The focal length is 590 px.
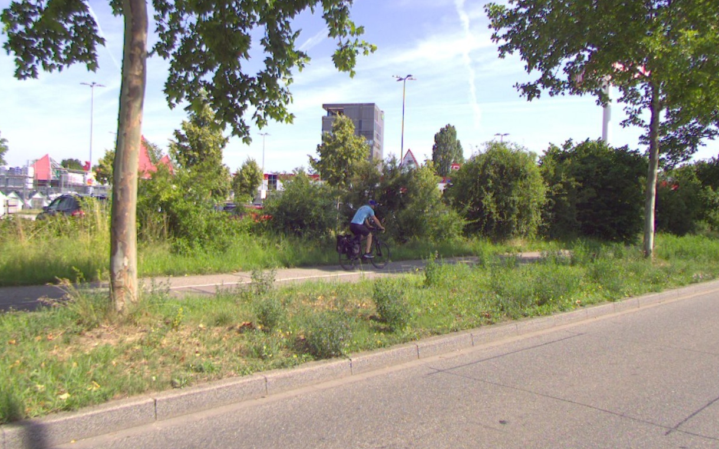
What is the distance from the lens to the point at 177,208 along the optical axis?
14.2 m

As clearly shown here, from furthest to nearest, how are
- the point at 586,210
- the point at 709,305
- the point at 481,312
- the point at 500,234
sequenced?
the point at 586,210, the point at 500,234, the point at 709,305, the point at 481,312

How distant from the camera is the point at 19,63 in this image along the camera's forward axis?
8490 mm

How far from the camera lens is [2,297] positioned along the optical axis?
9.11 meters

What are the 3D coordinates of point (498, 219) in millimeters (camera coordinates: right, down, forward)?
(5316, -194, 23176)

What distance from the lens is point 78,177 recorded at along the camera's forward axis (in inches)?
2479

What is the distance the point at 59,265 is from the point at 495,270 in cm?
870

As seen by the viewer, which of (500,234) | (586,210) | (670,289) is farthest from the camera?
(586,210)

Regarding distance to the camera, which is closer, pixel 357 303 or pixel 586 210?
pixel 357 303

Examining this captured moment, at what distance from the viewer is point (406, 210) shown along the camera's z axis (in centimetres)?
2166

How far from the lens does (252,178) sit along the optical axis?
2052 inches

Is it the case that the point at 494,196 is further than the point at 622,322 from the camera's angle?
Yes

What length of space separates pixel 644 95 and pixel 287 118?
1156 centimetres

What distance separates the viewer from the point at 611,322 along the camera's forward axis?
8.69 meters

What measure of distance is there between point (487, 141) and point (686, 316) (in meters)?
14.6

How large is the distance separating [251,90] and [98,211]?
23.5 feet

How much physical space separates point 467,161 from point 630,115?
762cm

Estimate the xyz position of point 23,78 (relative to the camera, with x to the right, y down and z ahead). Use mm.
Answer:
(-5134, -2145, 8524)

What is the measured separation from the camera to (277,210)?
17154 millimetres

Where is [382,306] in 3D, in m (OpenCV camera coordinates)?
(0.28, 0.97, 7.29)

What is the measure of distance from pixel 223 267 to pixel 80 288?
7.99 metres

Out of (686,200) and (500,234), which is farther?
(686,200)

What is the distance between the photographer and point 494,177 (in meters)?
23.7
